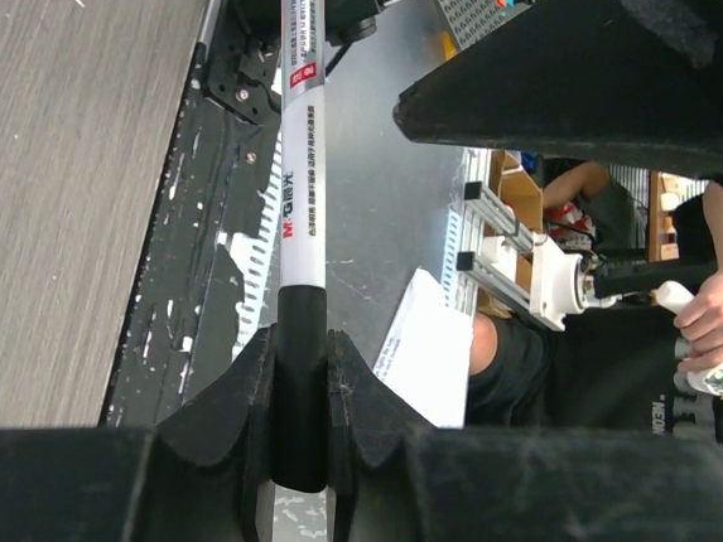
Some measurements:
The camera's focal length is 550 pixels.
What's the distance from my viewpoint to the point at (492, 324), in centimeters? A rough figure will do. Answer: Somewhere near 99cm.
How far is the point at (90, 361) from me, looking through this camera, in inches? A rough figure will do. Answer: 14in from the camera.
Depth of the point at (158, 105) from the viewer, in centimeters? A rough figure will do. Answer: Depth: 41cm.
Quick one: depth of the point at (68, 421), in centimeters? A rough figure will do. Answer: 35cm from the camera.
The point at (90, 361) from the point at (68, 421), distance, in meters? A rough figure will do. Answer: Close to 0.04m.
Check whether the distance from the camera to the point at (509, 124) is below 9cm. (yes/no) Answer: no
